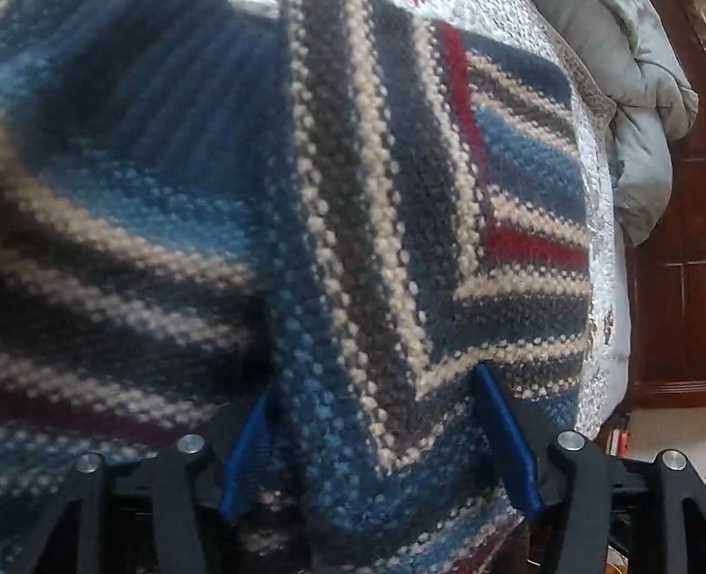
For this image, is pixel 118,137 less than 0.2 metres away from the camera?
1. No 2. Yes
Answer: 2. Yes
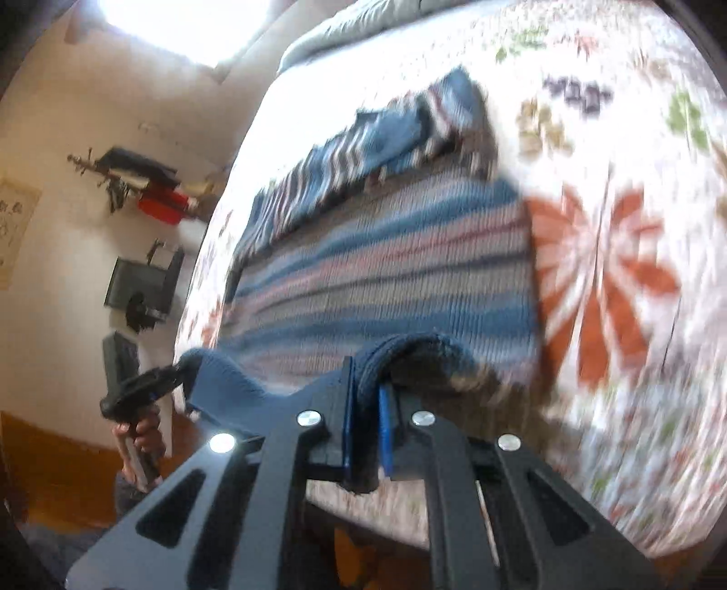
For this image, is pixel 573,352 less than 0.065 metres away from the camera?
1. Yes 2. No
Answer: 2. No
